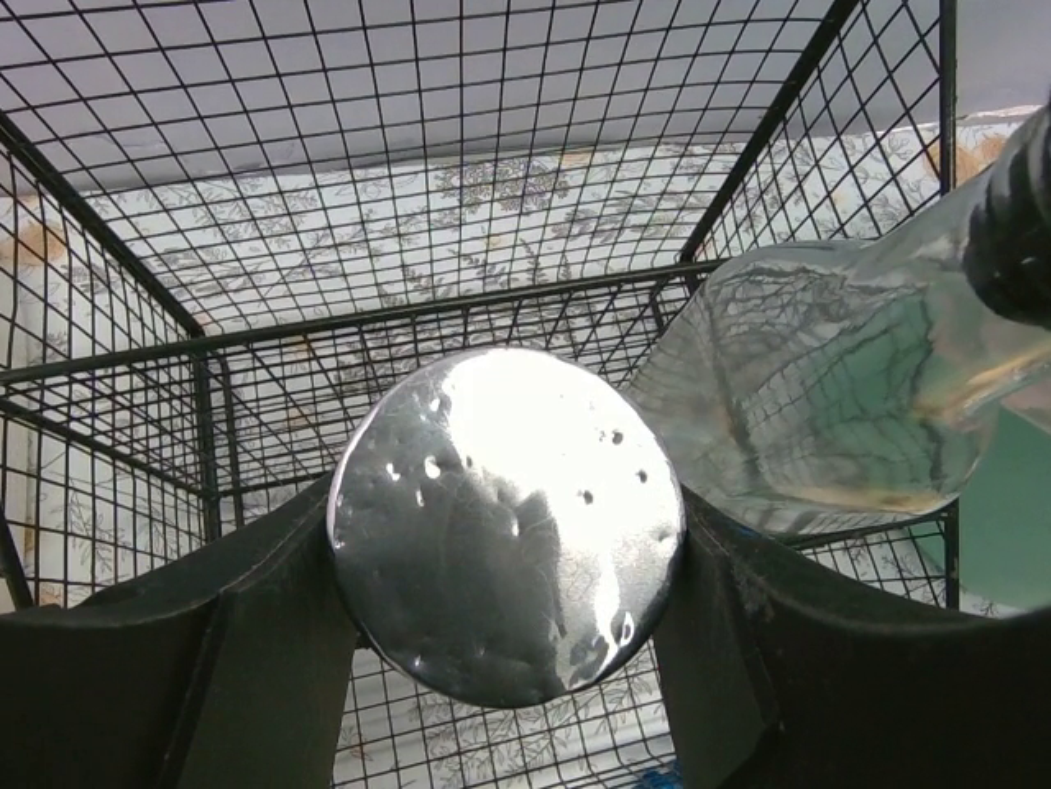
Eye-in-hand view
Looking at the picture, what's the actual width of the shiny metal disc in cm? ~5.6 centimetres
